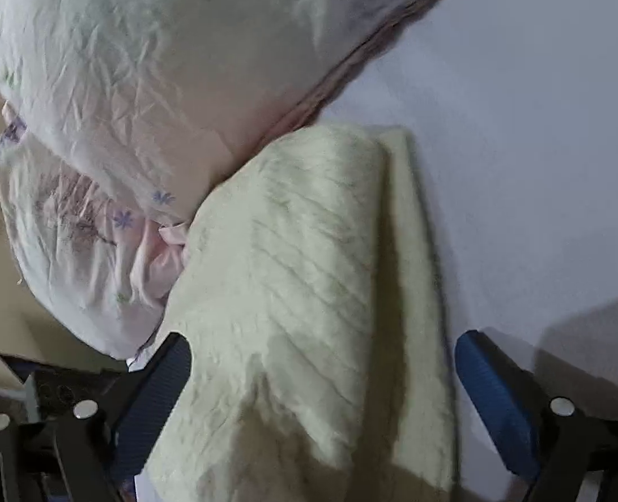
Which of the point at (x=557, y=339) or the point at (x=521, y=425) is the shorter distance from the camera? Answer in JSON.
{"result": "point at (x=521, y=425)"}
How much depth separates the point at (x=590, y=179) from the point at (x=116, y=232) (cm)? No need to be exact. Answer in JSON.
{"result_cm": 30}
Which sits further from the lens, the point at (x=606, y=165) or the point at (x=107, y=9)? Answer in JSON.
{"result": "point at (x=107, y=9)"}
In this picture, how far from the camera is the point at (x=452, y=52) (cm)? No need to be exact. Answer in JSON.
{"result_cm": 14}
What is the direct line distance between the point at (x=521, y=425) and the point at (x=107, y=9) (cm)? No need to be exact. Answer in JSON.
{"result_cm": 26}
